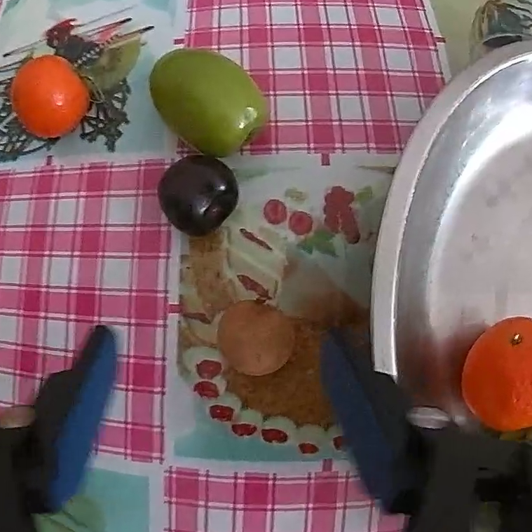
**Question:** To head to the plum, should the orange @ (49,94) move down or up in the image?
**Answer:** down

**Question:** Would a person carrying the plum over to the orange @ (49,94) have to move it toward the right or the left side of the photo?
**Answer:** left

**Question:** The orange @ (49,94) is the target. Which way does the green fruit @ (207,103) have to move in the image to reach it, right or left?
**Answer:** left

